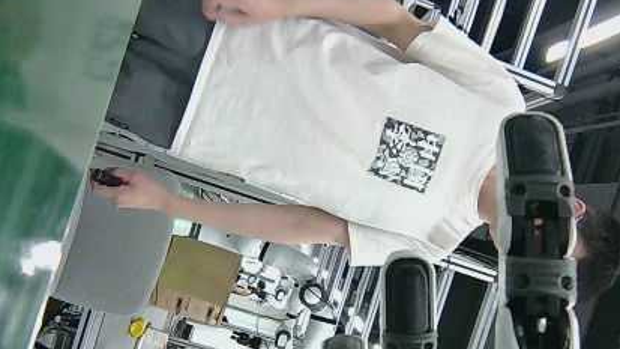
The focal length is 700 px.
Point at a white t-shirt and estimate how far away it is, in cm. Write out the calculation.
Position in the image: (374, 133)
Edge pixels: (202, 69), (486, 174)
Size in the image = sqrt((486 - 202)^2 + (174 - 69)^2) = 303 px
Physical size ≈ 53.9 cm
Depth = focal length * physical size / size in the image = 700 * 53.9 / 303 = 124.5 cm
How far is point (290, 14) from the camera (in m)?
1.173
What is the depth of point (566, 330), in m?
0.167
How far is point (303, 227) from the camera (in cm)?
129.4
